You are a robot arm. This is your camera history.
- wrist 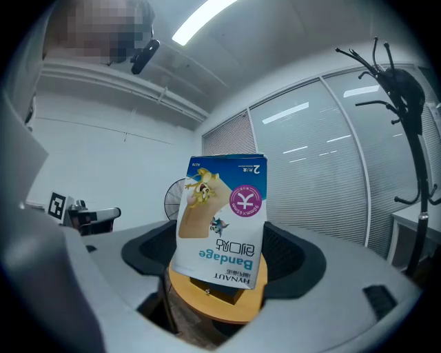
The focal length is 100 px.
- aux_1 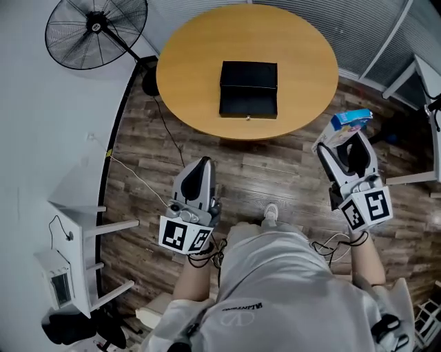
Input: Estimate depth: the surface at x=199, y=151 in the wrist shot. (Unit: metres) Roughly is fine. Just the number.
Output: 2.1
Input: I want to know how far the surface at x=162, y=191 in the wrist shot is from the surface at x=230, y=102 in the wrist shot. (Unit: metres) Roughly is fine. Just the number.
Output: 2.0
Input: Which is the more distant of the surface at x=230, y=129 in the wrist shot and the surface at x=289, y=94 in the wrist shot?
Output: surface at x=230, y=129 in the wrist shot
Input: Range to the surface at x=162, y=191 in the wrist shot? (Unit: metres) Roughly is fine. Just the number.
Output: 1.6
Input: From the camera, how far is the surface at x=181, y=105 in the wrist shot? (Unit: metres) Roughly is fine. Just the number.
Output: 1.7
